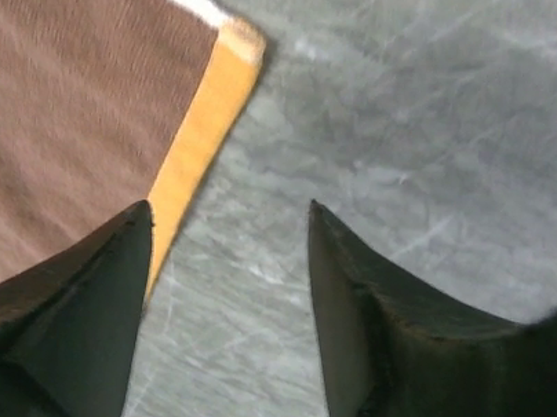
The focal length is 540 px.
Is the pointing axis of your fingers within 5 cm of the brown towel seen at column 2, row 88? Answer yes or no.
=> no
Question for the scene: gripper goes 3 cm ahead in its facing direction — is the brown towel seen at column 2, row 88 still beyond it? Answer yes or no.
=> yes
